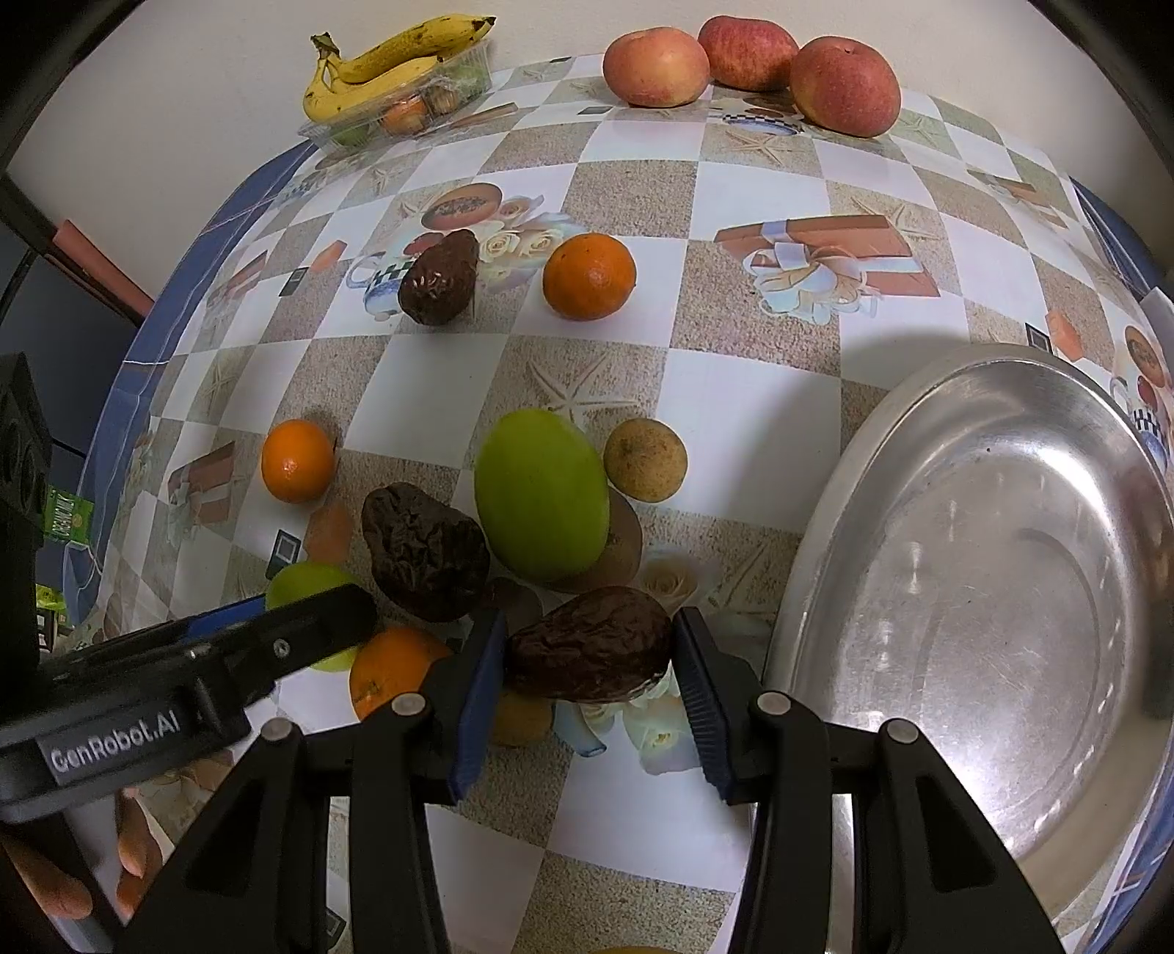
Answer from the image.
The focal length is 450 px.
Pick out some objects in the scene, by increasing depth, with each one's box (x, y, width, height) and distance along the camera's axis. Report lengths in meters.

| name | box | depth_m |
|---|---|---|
| green fruit | [474, 409, 136, 174] | 0.118 |
| small brown round fruit | [491, 688, 62, 59] | 0.120 |
| small brown round fruit | [603, 418, 85, 85] | 0.128 |
| small brown round fruit | [542, 233, 95, 88] | 0.146 |

